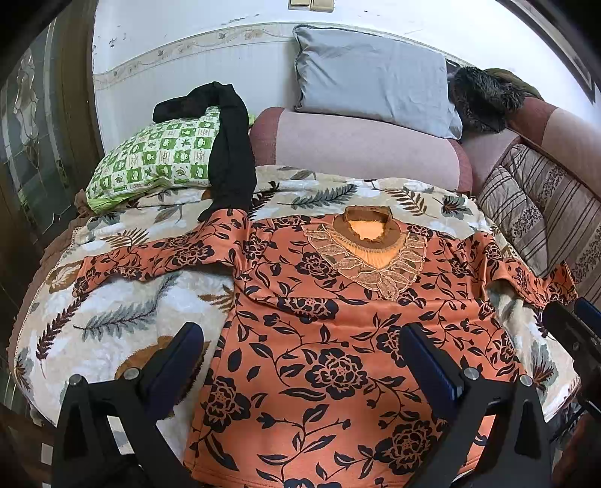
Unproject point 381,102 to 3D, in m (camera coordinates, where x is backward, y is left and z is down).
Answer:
(-0.614, -0.277, -0.522)

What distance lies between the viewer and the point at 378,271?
0.40 meters

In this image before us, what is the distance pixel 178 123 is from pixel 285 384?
2.187ft

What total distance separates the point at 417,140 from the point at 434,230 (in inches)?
14.41

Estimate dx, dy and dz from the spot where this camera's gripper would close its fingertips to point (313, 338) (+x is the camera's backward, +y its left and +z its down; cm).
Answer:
(-15.9, -1.8, 7.2)

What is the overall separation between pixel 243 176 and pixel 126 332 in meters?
0.44

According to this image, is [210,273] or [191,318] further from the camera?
[210,273]

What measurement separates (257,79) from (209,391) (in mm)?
964

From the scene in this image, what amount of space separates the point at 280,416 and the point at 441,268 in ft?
1.30

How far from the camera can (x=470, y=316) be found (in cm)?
30.4

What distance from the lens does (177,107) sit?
49.3 centimetres

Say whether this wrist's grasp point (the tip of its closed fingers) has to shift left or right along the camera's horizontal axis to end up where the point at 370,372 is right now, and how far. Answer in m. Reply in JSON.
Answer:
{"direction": "right", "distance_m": 0.088}

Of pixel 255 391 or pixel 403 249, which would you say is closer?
pixel 255 391

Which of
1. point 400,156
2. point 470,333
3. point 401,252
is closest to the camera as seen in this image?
point 470,333

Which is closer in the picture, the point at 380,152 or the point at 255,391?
the point at 255,391

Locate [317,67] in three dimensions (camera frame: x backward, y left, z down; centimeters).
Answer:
(-57.1, -6.1, -63.0)

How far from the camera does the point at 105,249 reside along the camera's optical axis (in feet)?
1.33

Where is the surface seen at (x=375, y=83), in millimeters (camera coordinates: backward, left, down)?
(-581, -257, -585)

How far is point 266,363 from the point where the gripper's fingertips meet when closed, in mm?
163

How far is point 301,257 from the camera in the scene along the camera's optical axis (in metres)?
0.41

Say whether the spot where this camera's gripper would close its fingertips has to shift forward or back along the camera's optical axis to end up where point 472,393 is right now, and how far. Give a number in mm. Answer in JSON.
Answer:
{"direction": "back", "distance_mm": 79}

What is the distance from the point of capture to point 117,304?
0.982 ft

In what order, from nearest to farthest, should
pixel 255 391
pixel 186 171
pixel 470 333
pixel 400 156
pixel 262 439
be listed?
pixel 262 439 < pixel 255 391 < pixel 470 333 < pixel 186 171 < pixel 400 156

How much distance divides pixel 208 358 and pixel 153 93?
1097 mm

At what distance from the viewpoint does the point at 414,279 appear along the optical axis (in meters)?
0.38

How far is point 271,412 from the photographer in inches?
8.30

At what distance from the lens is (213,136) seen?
1.655ft
